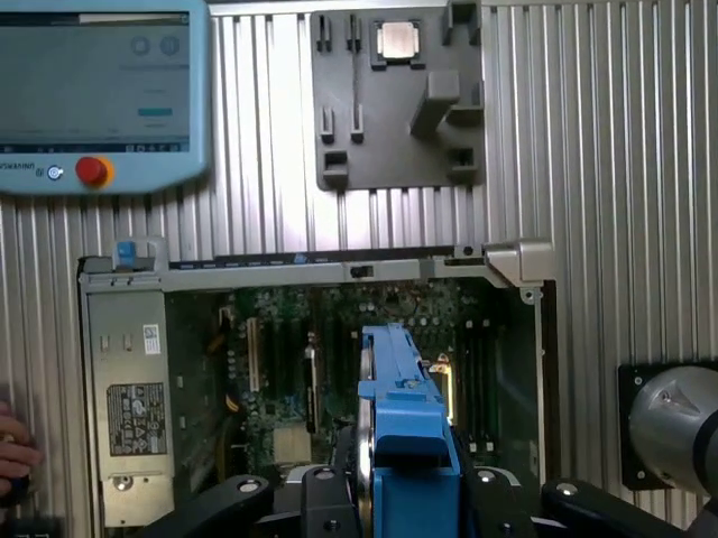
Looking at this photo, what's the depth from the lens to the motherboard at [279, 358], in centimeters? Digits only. 53.1
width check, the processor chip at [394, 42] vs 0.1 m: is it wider Nope.
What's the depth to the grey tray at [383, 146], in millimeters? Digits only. 540
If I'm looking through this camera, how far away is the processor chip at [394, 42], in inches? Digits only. 20.5
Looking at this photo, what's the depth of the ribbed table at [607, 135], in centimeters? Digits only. 54.9
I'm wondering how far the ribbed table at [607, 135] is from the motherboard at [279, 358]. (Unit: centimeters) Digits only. 49.2
